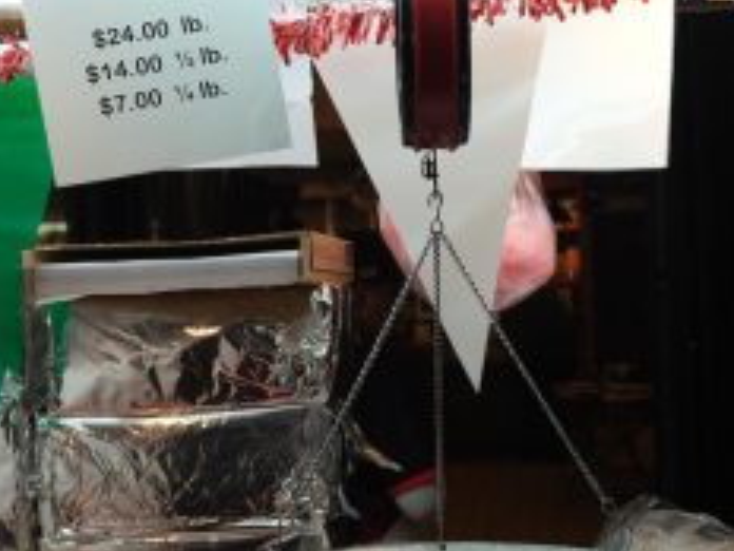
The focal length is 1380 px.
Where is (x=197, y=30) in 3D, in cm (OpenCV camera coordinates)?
(-28, -42, 243)

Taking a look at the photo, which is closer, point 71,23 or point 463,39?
point 463,39

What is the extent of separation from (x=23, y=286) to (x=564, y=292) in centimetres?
399

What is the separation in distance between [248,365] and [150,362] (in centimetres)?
23

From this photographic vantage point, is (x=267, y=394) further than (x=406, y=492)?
No

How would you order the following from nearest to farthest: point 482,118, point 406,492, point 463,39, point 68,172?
point 463,39 → point 68,172 → point 482,118 → point 406,492

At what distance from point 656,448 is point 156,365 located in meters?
3.37

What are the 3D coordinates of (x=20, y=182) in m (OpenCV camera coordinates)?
(-0.82, -0.22, 3.45)

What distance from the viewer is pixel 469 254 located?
10.0 feet

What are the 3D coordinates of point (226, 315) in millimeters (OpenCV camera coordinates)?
(-332, 96, 3388)

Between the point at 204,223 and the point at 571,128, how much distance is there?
93.6 inches

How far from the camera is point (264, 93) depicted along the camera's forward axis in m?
2.43

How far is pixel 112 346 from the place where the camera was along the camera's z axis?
3.41m

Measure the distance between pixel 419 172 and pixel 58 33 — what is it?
3.00 feet

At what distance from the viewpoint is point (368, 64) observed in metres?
3.18

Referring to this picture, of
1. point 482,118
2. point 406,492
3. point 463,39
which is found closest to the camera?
point 463,39

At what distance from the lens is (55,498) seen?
3466 mm

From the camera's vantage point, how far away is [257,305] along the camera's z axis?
133 inches

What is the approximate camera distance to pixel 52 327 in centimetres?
348

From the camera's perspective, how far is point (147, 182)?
521 cm

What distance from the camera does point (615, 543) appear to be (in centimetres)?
187

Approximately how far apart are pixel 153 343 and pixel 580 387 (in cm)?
397

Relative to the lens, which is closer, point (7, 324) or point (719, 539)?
point (719, 539)
